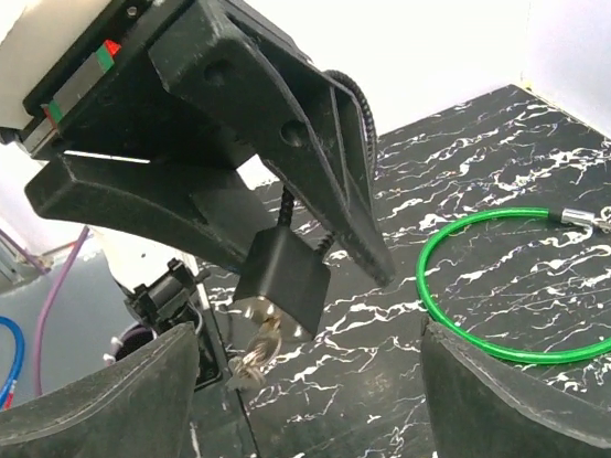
Input: teleop check: sideways distance from claw to the keys at (259, 348)? Reply in plain English.
Output: Approximately 1.1 centimeters to the left.
Input: Q: how far are the fingertips from the padlock at (282, 280)? Reply in plain English.
Output: Approximately 2.1 centimeters.
Input: Give me the range from the camera to the keys at (259, 348). Reply in plain English.
Output: 16.8 centimeters, roughly.
